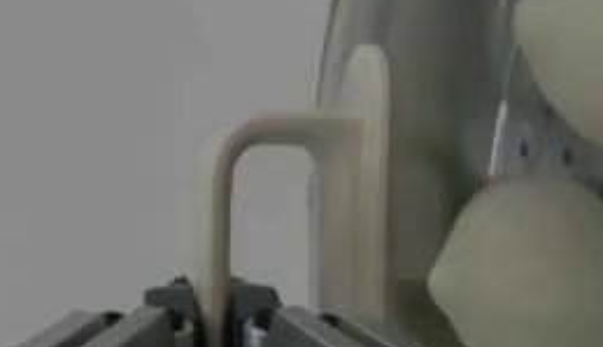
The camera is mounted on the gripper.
What's the camera's distance to the point at 317,29?

Looks like 514 mm.

Determine the distance from the point at 187,208 to the point at 317,29.

It's about 148 mm.

From the camera, how far is the point at 187,208?

I'd say 510 mm.

i need the depth for the point at 96,143

About 493 mm from the camera.

For this image, determine the depth of the point at 194,19.

Looks like 498 mm.

